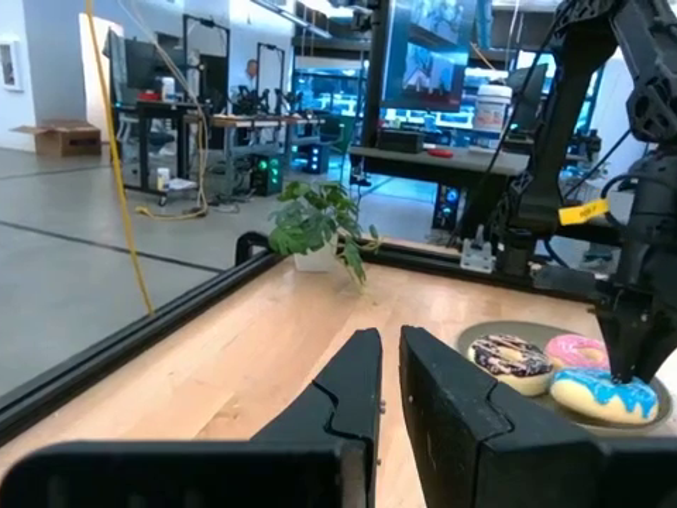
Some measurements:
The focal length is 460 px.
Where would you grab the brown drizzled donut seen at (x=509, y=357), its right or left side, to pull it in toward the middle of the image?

Left

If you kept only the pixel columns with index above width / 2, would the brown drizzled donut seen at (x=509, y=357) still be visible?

Yes

